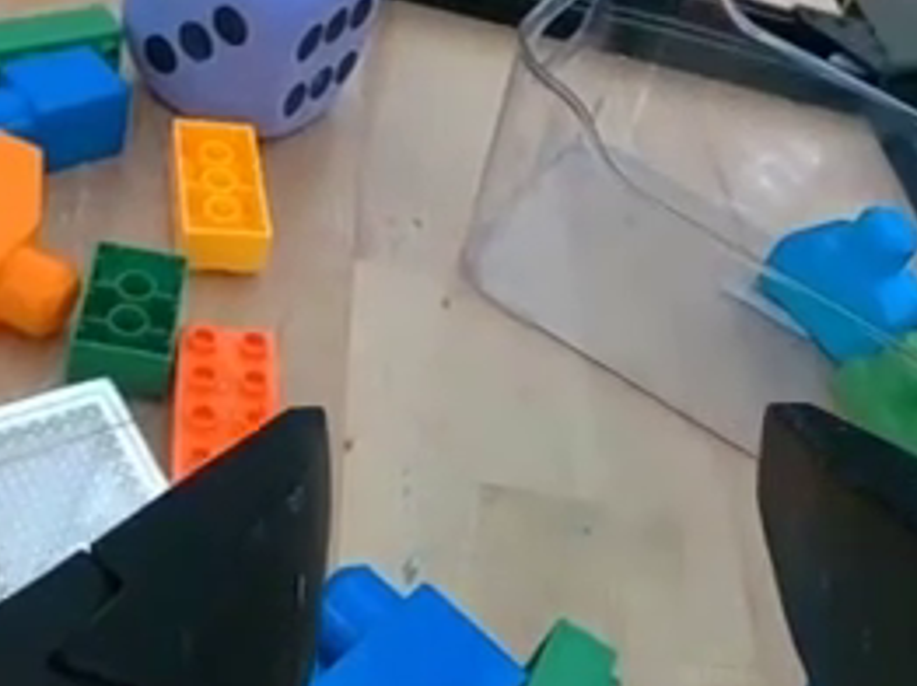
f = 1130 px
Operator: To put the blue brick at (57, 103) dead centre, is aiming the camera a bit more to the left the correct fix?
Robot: yes
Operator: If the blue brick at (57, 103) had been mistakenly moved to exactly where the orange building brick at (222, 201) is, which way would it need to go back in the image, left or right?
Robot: left
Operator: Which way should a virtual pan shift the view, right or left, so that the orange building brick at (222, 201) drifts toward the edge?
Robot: right
